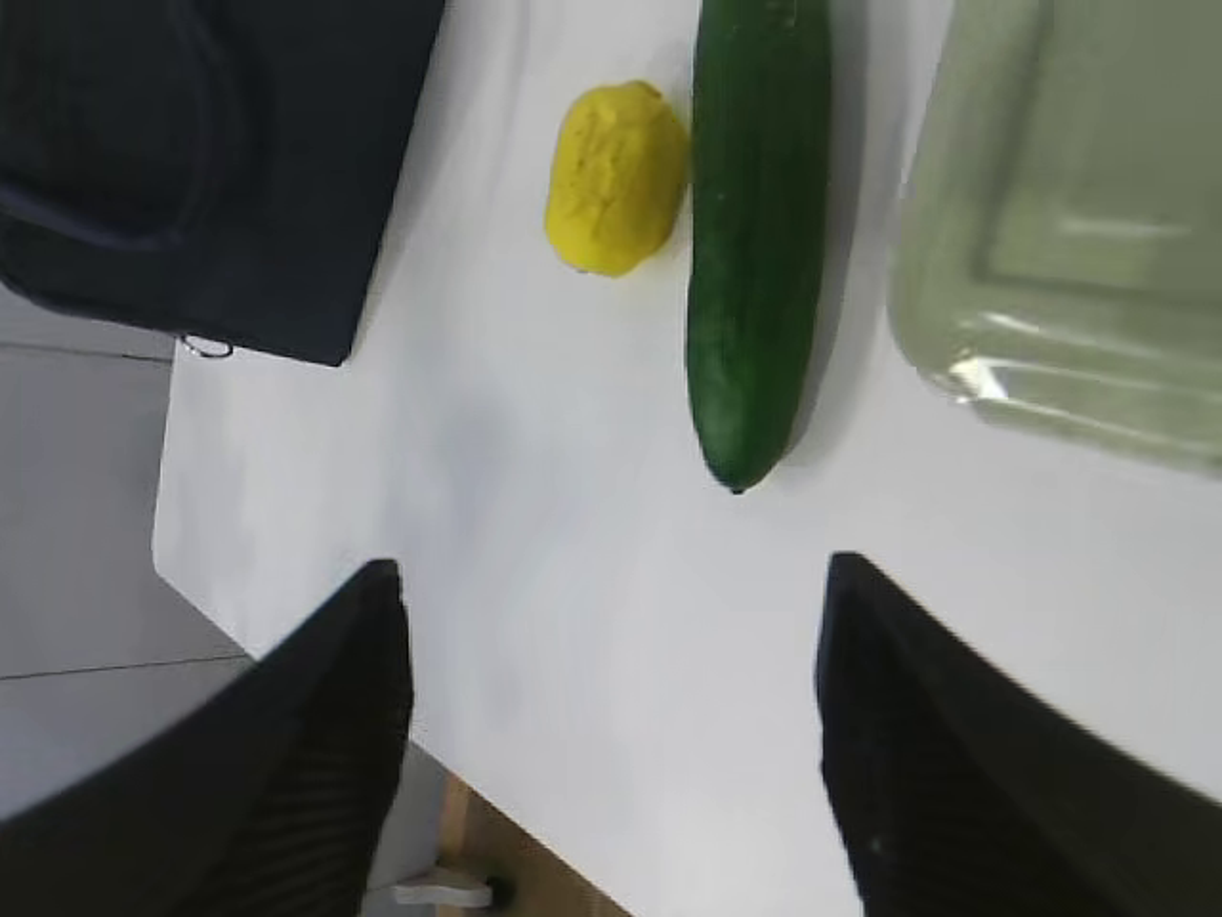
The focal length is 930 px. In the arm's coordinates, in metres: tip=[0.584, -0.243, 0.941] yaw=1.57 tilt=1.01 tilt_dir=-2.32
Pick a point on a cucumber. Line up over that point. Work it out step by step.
Cucumber: pixel (760, 113)
Going straight down, the gripper lands at: (1106, 609)
Offset right in the picture ≈ -0.068 m
Offset up in the picture ≈ 0.145 m
Picture right, in the arm's axes = (cos(yaw), sin(yaw)) = (cos(1.57), sin(1.57)) = (0.001, 1.000)
Picture up, in the arm's axes = (-sin(yaw), cos(yaw)) = (-1.000, 0.001)
Move = offset right × picture right + offset up × picture up = -0.068 × (0.001, 1.000) + 0.145 × (-1.000, 0.001) = (-0.145, -0.068) m
Goal = tip + move = (0.584, -0.243) + (-0.145, -0.068) = (0.439, -0.311) m
Length of the move = √((-0.145)² + (-0.068)²) = 0.160 m
Lined up before moving (within 0.02 m)? 0.160 ≥ 0.02, so no
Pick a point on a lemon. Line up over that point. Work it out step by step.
Lemon: pixel (621, 151)
Going straight down, the gripper lands at: (1106, 609)
Offset right in the picture ≈ -0.132 m
Offset up in the picture ≈ 0.159 m
Picture right, in the arm's axes = (cos(yaw), sin(yaw)) = (cos(1.57), sin(1.57)) = (0.001, 1.000)
Picture up, in the arm's axes = (-sin(yaw), cos(yaw)) = (-1.000, 0.001)
Move = offset right × picture right + offset up × picture up = -0.132 × (0.001, 1.000) + 0.159 × (-1.000, 0.001) = (-0.159, -0.132) m
Goal = tip + move = (0.584, -0.243) + (-0.159, -0.132) = (0.425, -0.375) m
Length of the move = √((-0.159)² + (-0.132)²) = 0.207 m
Lined up before moving (within 0.02 m)? 0.207 ≥ 0.02, so no
